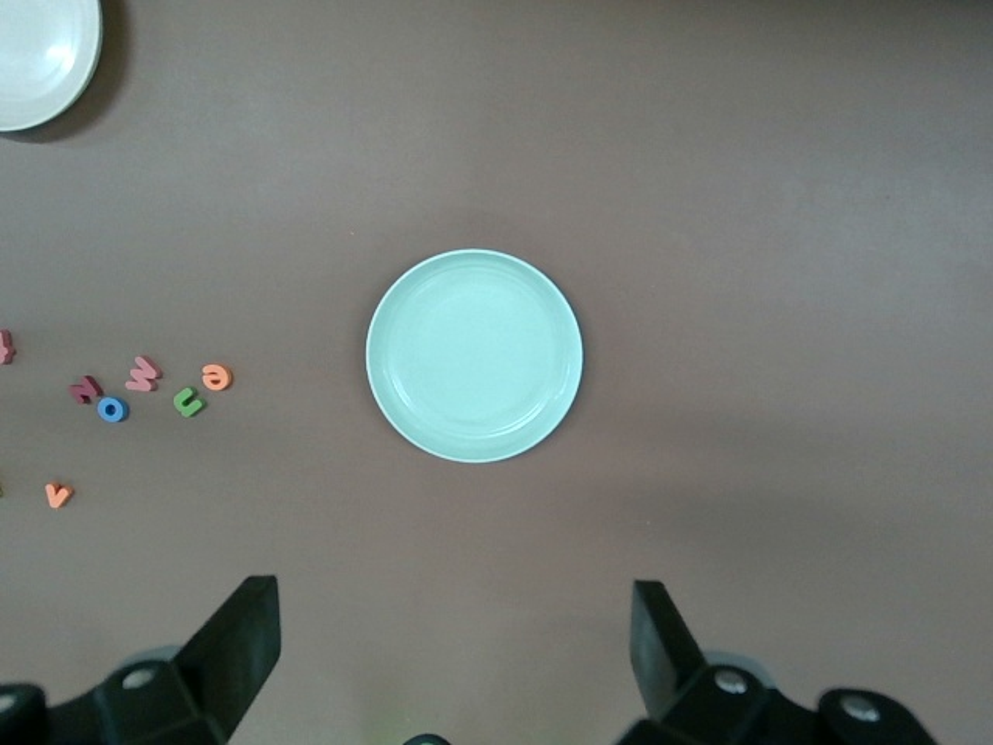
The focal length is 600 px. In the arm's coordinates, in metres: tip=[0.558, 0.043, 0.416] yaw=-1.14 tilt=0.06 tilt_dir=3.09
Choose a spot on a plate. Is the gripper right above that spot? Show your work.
Plate: at (474, 345)
Where the gripper would land: (497, 362)
Error right in the picture ≈ -0.022 m
Error up in the picture ≈ 0.017 m
Picture right, in the arm's axes = (cos(yaw), sin(yaw)) = (cos(-1.14), sin(-1.14)) = (0.418, -0.909)
Picture up, in the arm's axes = (-sin(yaw), cos(yaw)) = (0.909, 0.418)
Move = error right · picture right + error up · picture up = -0.022 · (0.418, -0.909) + 0.017 · (0.909, 0.418) = (0.006, 0.027) m
Goal = tip + move = (0.558, 0.043) + (0.006, 0.027) = (0.564, 0.070) m
Distance to move = √(0.006² + 0.027²) = 0.028 m
Lined up (within 0.02 m)? 0.028 ≥ 0.02, so no
